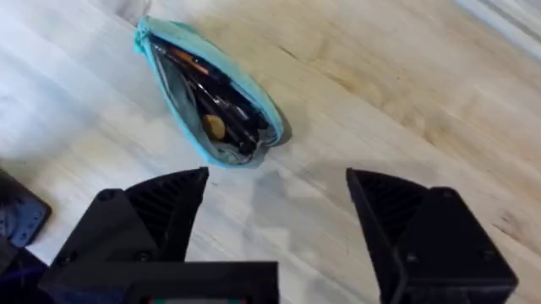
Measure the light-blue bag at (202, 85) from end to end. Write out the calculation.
True span ≈ 22.2 cm
Opposite edges: (146, 16), (260, 156)
Span in the image = sqrt((260 - 146)^2 + (156 - 16)^2) = 181 px
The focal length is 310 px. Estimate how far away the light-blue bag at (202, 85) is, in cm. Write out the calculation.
Distance from the camera = focal length * true span / span in the image = 310 * 22.2 / 181 = 38.0 cm
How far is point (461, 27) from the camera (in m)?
0.414
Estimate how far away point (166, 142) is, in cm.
44.4
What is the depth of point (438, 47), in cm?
41.6
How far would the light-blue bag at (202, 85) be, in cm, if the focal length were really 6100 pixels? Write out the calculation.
Distance from the camera = focal length * true span / span in the image = 6100 * 22.2 / 181 = 748.2 cm
